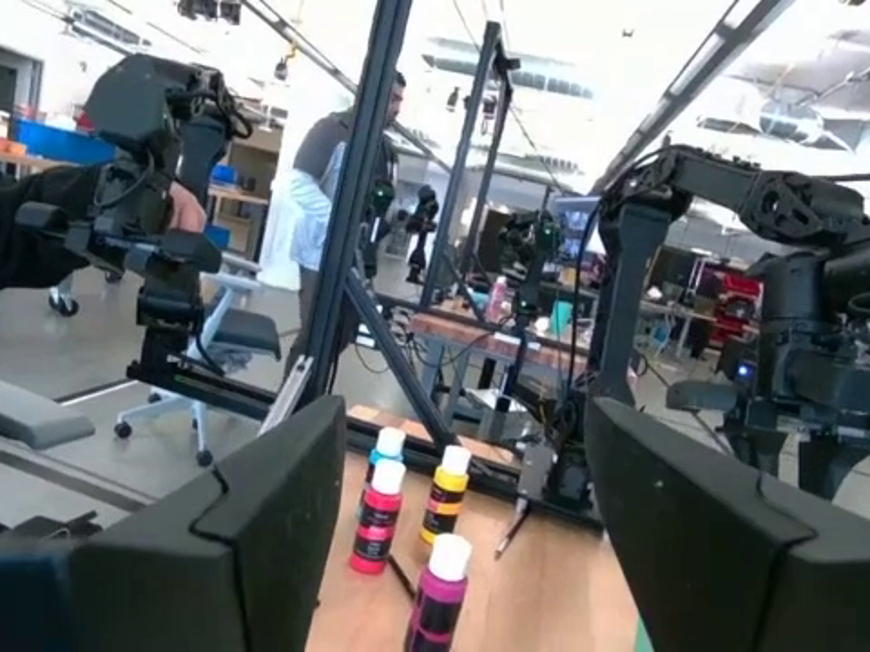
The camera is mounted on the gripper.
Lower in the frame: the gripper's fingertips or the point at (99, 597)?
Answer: The point at (99, 597) is lower in the frame.
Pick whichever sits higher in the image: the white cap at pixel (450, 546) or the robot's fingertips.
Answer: The robot's fingertips are higher in the image.
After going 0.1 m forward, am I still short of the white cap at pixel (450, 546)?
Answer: yes
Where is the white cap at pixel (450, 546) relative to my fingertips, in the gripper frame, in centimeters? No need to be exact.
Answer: Shift 1 cm to the right, 24 cm down and 24 cm forward.
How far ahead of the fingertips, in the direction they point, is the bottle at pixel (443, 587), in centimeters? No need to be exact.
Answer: 22 cm in the pointing direction.
